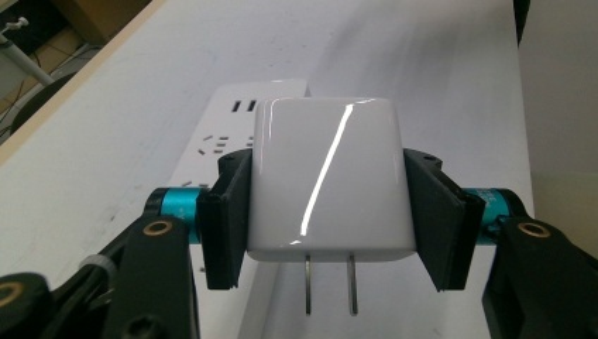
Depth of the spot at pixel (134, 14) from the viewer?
Around 2352 mm.

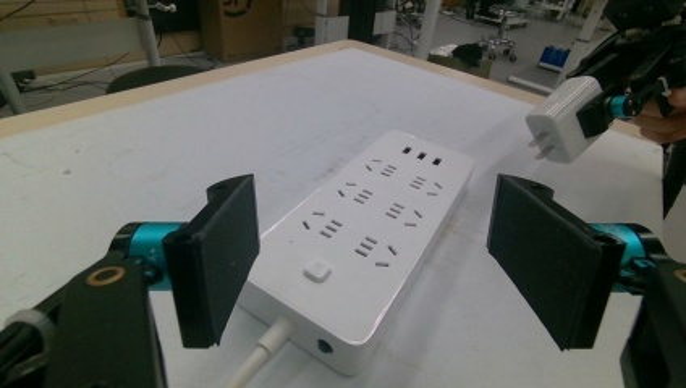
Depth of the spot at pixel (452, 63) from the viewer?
Around 2278 mm.

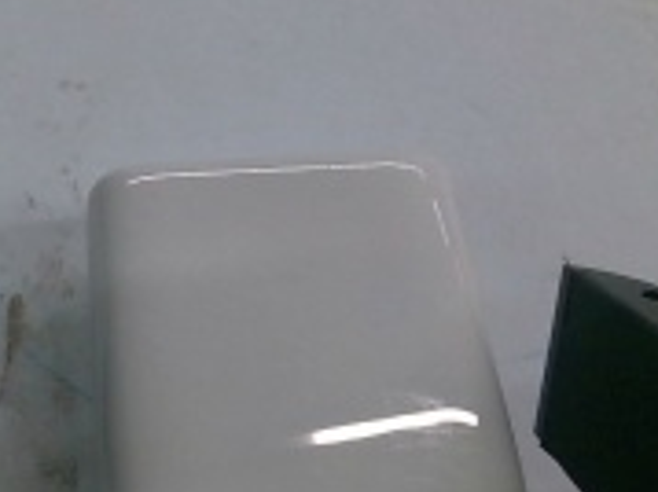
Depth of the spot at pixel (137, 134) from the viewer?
Around 133 mm.

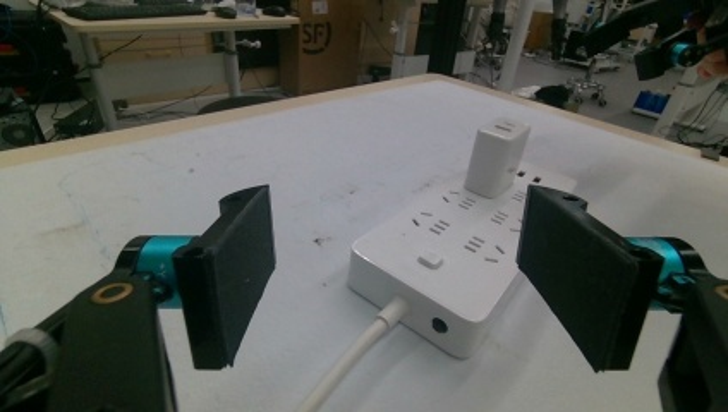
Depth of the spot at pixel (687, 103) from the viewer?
Around 2515 mm.

